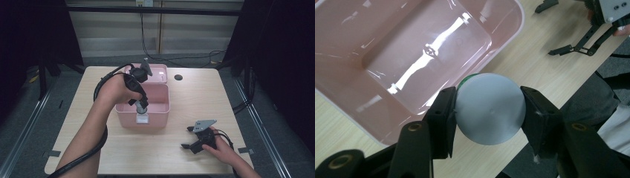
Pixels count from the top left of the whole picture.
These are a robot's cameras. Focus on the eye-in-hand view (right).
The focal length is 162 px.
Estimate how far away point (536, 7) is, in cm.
31.2
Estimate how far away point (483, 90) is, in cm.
8.9
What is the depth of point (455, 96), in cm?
9.6
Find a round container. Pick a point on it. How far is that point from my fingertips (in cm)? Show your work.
Where the fingertips would meet: pixel (486, 99), depth ≈ 11.4 cm
Round container: pixel (489, 100), depth ≈ 8.9 cm
Forward = object depth - fingertip depth = 8.9 - 11.4 = -2.5 cm
Right of the fingertips ≈ 0.0 cm
Down from the fingertips ≈ -0.1 cm
Distance = sqrt(forward^2 + right^2 + down^2) = sqrt((-2.5)^2 + 0.0^2 + (-0.1)^2) = 2.5 cm
